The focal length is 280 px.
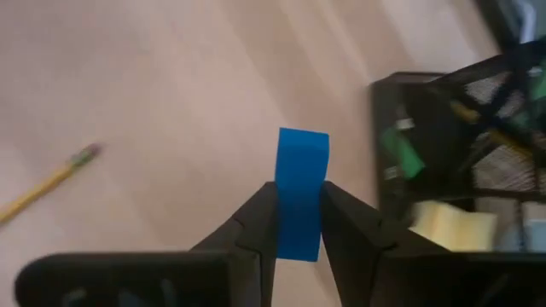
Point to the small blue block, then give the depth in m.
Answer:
[300, 205], 0.102 m

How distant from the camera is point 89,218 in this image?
205 mm

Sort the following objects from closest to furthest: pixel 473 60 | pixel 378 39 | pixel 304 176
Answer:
pixel 304 176 < pixel 378 39 < pixel 473 60

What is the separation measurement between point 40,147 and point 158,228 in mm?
103

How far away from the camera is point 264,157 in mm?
235

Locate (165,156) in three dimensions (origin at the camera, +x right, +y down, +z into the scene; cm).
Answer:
(-8.5, 0.4, 21.9)

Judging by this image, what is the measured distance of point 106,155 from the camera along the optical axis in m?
0.21

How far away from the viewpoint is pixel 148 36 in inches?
8.68

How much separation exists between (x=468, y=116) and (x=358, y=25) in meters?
0.12

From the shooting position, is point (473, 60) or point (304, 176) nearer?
point (304, 176)

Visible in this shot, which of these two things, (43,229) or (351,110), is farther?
(351,110)

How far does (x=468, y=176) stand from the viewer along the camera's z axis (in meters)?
0.23

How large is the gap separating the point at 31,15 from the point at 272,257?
25.5 centimetres

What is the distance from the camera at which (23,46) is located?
202mm

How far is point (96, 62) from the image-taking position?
21.2 centimetres

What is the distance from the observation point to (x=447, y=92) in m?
0.24

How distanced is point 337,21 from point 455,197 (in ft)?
0.60

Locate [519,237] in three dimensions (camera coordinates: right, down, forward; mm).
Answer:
(190, 67, 212)
